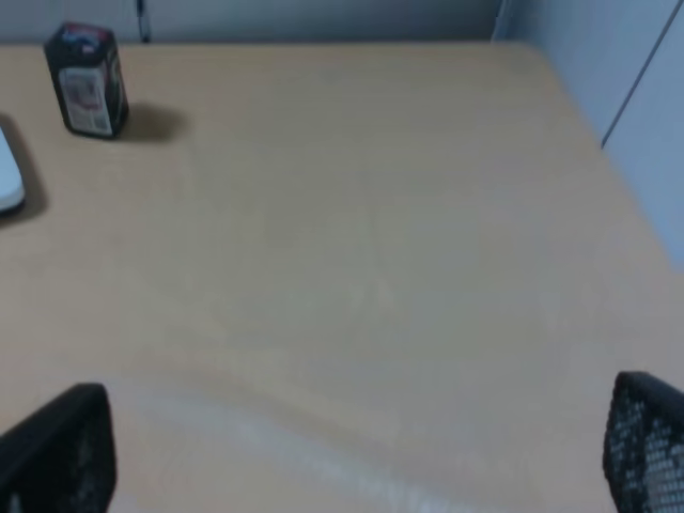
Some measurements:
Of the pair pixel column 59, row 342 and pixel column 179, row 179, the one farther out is pixel column 179, row 179.
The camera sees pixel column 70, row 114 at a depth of 53.1 cm.
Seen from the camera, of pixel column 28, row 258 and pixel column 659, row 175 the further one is pixel column 659, row 175.
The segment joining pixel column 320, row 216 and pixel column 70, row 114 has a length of 21.8 cm.
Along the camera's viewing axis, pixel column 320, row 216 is 52.5 cm out.
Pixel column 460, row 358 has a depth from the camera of 45.5 cm.
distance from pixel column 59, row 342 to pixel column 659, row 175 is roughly 48.9 cm
